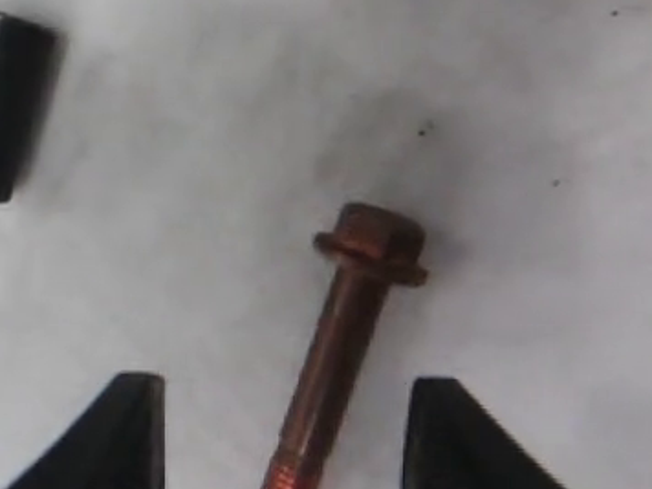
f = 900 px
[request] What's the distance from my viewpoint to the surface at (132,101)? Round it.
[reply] Maybe 7 inches.
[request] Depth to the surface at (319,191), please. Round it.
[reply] The surface at (319,191) sits about 6 inches away.
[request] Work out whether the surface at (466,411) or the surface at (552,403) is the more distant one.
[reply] It would be the surface at (552,403).
